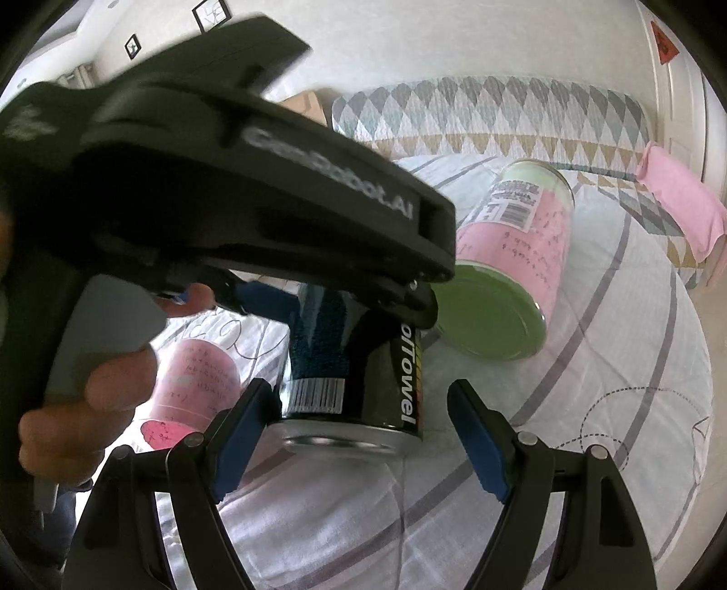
Depth of the patterned cushion at x=491, y=109 minus depth of the canister at x=355, y=372? I need it in millimetres. Answer: 694 millimeters
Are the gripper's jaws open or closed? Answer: They are open.
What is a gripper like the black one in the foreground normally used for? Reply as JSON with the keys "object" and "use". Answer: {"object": "gripper", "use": "grasping and moving objects"}
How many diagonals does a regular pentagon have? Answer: A regular pentagon has five diagonals.
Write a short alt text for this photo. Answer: A black hand-held gripper reaches over cylindrical containers lying on a pale striped cloth.
